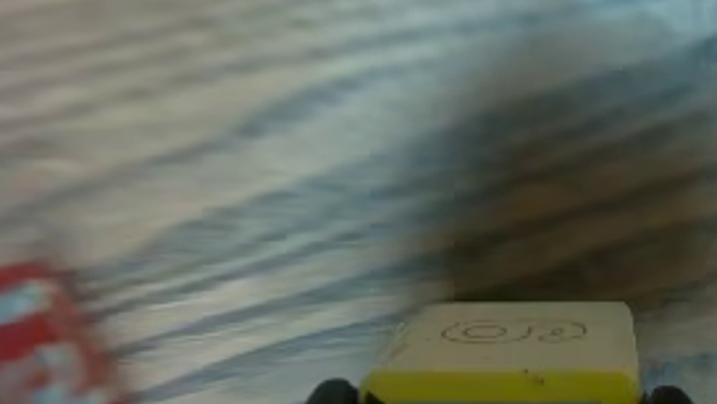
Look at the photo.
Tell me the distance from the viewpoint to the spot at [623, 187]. around 12.5cm
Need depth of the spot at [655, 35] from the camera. around 12.2cm
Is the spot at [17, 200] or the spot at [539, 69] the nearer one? the spot at [539, 69]
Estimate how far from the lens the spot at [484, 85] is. around 13.0cm
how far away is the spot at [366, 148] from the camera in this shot around 13.6cm
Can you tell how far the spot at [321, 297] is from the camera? around 14.1cm
